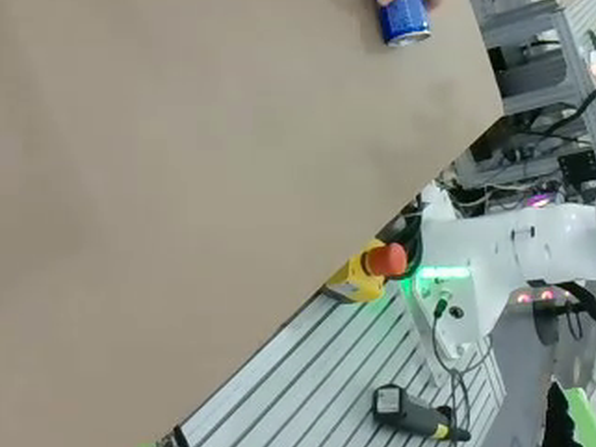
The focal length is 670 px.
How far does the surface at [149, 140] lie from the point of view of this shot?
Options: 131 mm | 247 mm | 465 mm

465 mm

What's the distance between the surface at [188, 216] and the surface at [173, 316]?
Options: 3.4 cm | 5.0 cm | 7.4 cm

7.4 cm

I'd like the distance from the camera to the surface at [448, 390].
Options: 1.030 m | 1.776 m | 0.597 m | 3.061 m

1.030 m

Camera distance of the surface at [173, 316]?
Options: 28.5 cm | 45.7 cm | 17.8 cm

45.7 cm

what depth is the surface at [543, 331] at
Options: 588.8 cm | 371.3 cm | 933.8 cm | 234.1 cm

371.3 cm

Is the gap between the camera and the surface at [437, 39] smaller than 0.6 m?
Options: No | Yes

No

